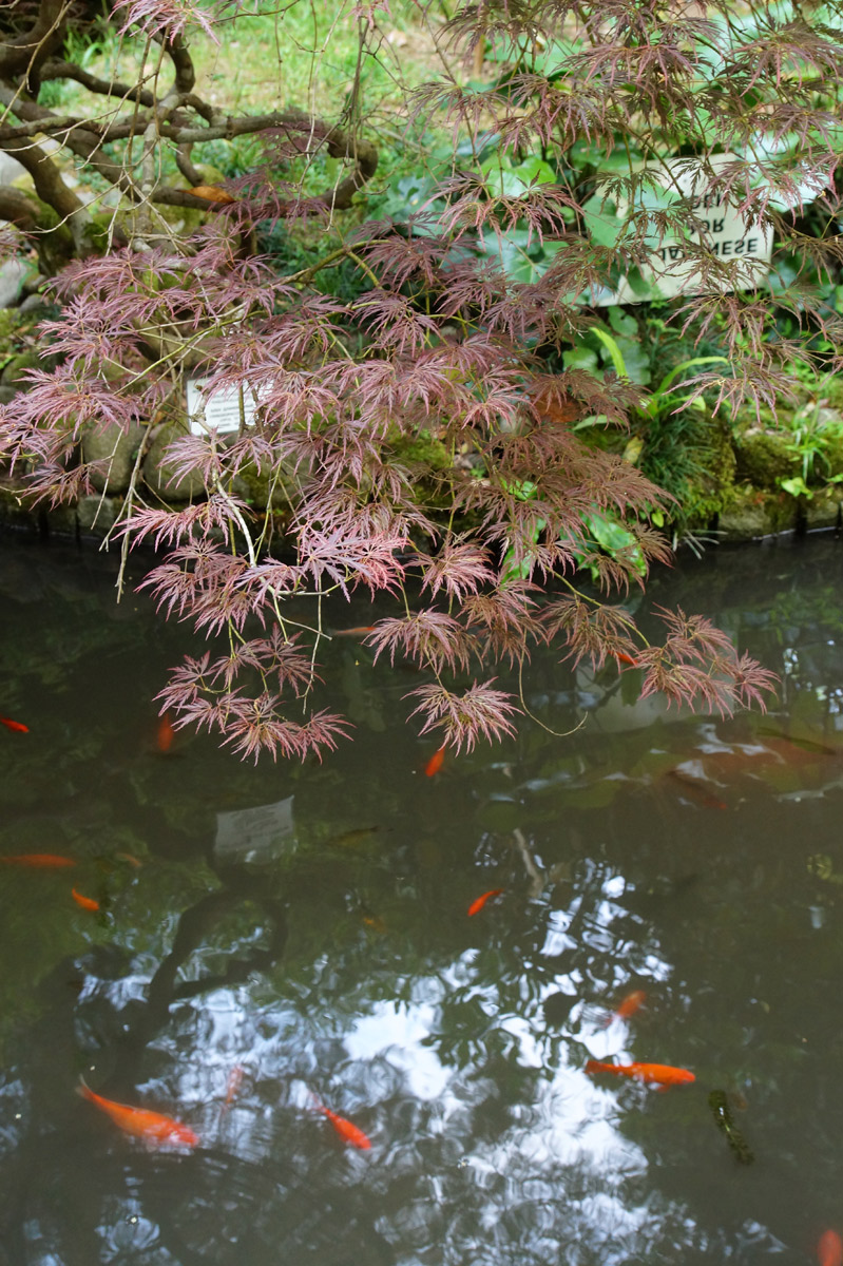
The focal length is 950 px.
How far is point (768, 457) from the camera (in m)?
4.07
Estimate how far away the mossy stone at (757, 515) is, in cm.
411.3
